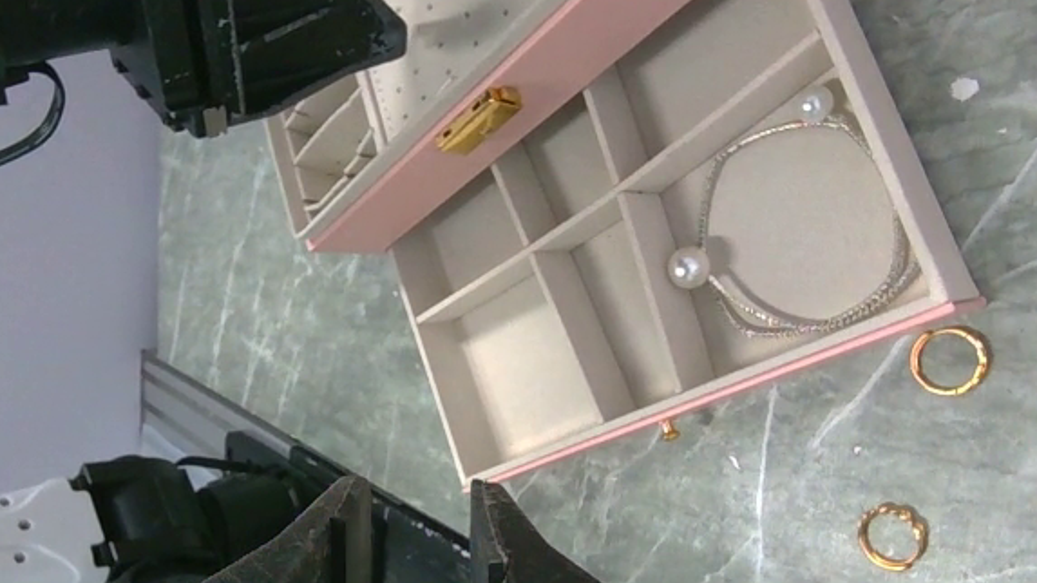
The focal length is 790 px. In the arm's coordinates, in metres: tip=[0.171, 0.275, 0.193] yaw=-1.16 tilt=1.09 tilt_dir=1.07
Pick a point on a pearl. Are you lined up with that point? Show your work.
Pearl: at (686, 261)
Spot straight below the gripper: (843, 426)
Gap right in the picture: about -0.048 m
Gap up in the picture: about 0.058 m
Picture right, in the arm's axes = (cos(yaw), sin(yaw)) = (cos(-1.16), sin(-1.16)) = (0.399, -0.917)
Picture up, in the arm's axes = (-sin(yaw), cos(yaw)) = (0.917, 0.399)
Move = gap right * picture right + gap up * picture up = -0.048 * (0.399, -0.917) + 0.058 * (0.917, 0.399) = (0.034, 0.067) m
New position = tip + move = (0.171, 0.275) + (0.034, 0.067) = (0.205, 0.342) m
Length of the move = sqrt(0.034^2 + 0.067^2) = 0.075 m
Lined up (within 0.02 m)? 0.075 >= 0.02, so no
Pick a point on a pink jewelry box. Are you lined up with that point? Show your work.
Pink jewelry box: at (656, 62)
Spot straight below the gripper: (843, 426)
Gap right in the picture: about -0.068 m
Gap up in the picture: about 0.134 m
Picture right, in the arm's axes = (cos(yaw), sin(yaw)) = (cos(-1.16), sin(-1.16)) = (0.399, -0.917)
Picture up, in the arm's axes = (-sin(yaw), cos(yaw)) = (0.917, 0.399)
Move = gap right * picture right + gap up * picture up = -0.068 * (0.399, -0.917) + 0.134 * (0.917, 0.399) = (0.096, 0.116) m
New position = tip + move = (0.171, 0.275) + (0.096, 0.116) = (0.267, 0.391) m
Length of the move = sqrt(0.096^2 + 0.116^2) = 0.151 m
Lined up (within 0.02 m)? 0.151 >= 0.02, so no
